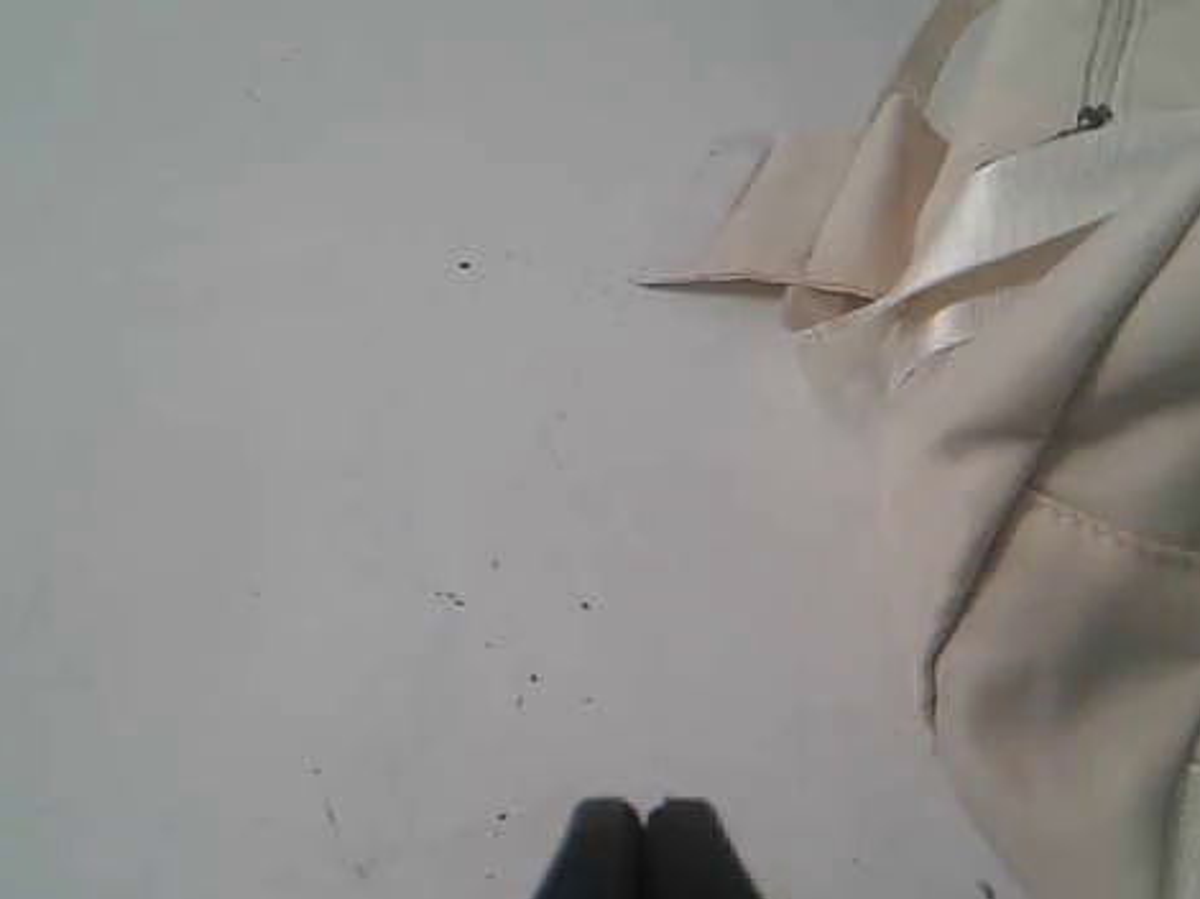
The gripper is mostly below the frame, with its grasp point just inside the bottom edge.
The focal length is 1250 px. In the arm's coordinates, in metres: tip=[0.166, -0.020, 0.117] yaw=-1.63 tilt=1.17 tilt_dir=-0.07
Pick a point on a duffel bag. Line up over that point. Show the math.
Duffel bag: pixel (1188, 460)
Where the gripper would land: below the image
Gap right in the image ≈ 0.092 m
Gap up in the image ≈ 0.099 m
Image right, in the arm's axes = (cos(yaw), sin(yaw)) = (cos(-1.63), sin(-1.63)) = (-0.059, -0.998)
Image up, in the arm's axes = (-sin(yaw), cos(yaw)) = (0.998, -0.059)
Move = gap right × image right + gap up × image up = 0.092 × (-0.059, -0.998) + 0.099 × (0.998, -0.059) = (0.093, -0.098) m
Target = tip + move = (0.166, -0.020) + (0.093, -0.098) = (0.259, -0.118) m
Distance to move = √(0.093² + (-0.098)²) = 0.135 m
Lined up already (within 0.02 m)? 0.135 ≥ 0.02, so no
